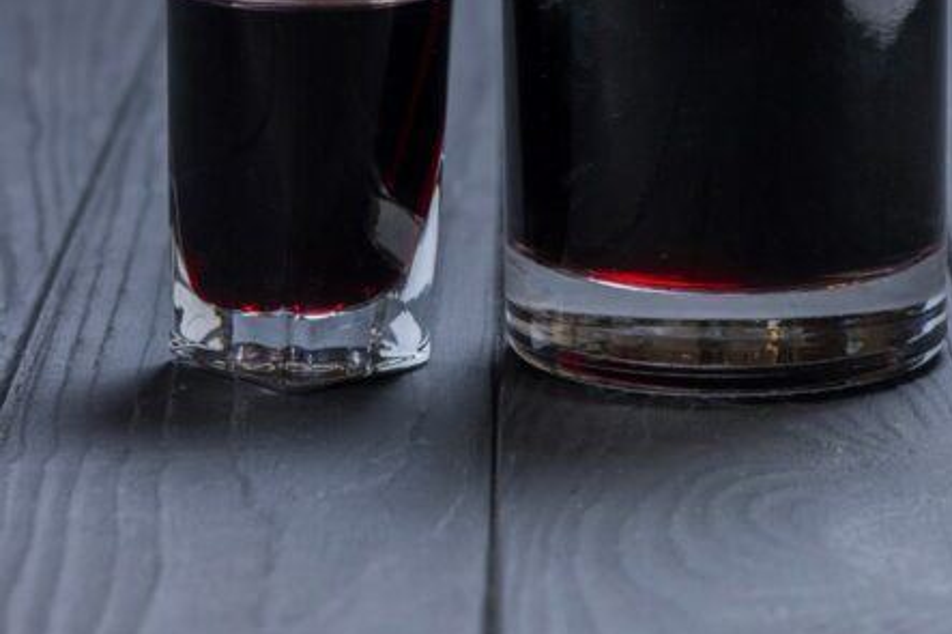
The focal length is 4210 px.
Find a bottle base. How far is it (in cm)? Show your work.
Pixel: (727, 334)
Opposite edges: (508, 329), (942, 334)
Apparent size = √((942 − 508)² + (334 − 329)²) = 434 px
Real size ≈ 7.2 cm
Distance = focal length × real size ÷ apparent size = 4210 × 7.2 ÷ 434 = 69.8 cm
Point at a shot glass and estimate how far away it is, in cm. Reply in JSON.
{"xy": [304, 155], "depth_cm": 69.9}
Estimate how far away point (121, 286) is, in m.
0.770
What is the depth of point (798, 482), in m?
0.665
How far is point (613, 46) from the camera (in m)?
0.689
